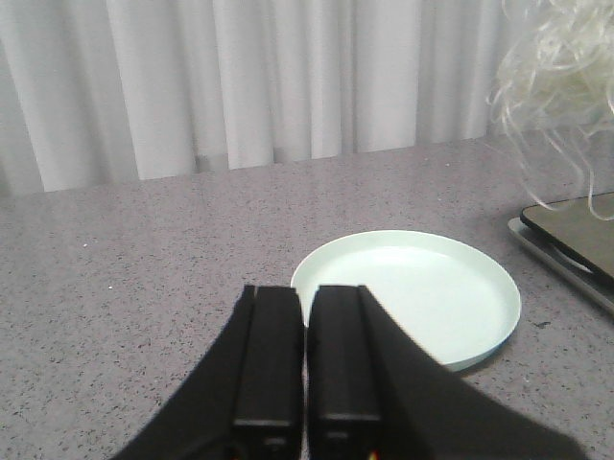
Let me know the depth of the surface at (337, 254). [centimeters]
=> 45.6 cm
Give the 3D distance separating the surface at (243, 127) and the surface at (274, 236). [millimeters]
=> 243 mm
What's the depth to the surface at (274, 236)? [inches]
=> 20.5 in
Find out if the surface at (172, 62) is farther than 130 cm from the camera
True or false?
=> False
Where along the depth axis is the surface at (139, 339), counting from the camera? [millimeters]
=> 380 mm
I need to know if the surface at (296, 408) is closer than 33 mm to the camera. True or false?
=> False
